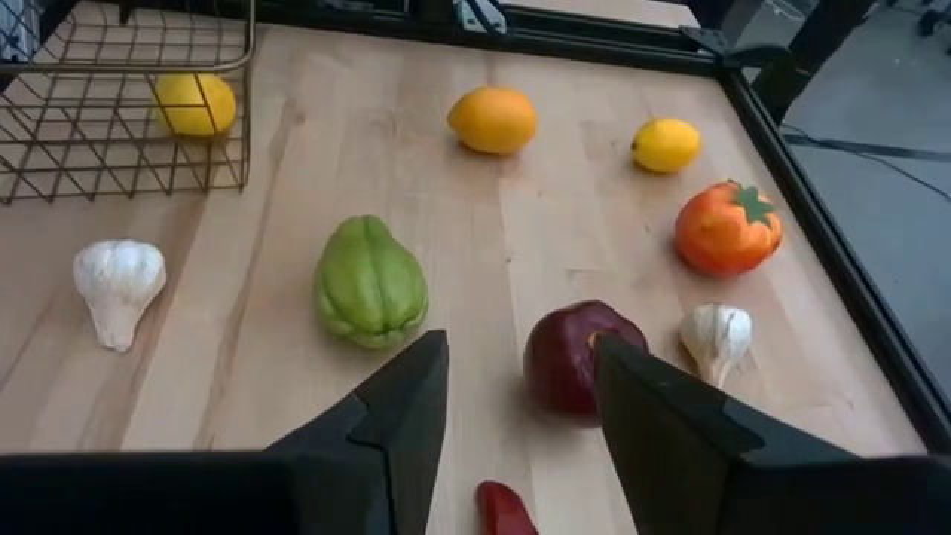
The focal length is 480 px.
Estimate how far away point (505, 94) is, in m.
0.425
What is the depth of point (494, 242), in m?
0.396
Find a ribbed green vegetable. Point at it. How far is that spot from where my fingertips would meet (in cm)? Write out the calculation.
Where the fingertips would meet: at (526, 351), depth ≈ 10.9 cm
Ribbed green vegetable: at (369, 280), depth ≈ 29.0 cm
Ahead = object depth - fingertip depth = 29.0 - 10.9 = 18.1 cm
Right of the fingertips ≈ -7.7 cm
Down from the fingertips ≈ -1.2 cm
Straight-line distance = sqrt(ahead^2 + right^2 + down^2) = sqrt(18.1^2 + (-7.7)^2 + (-1.2)^2) = 19.7 cm
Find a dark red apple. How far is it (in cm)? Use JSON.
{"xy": [572, 357], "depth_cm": 26.1}
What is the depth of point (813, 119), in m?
2.295
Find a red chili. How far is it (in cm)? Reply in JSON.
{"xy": [505, 510], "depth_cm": 26.0}
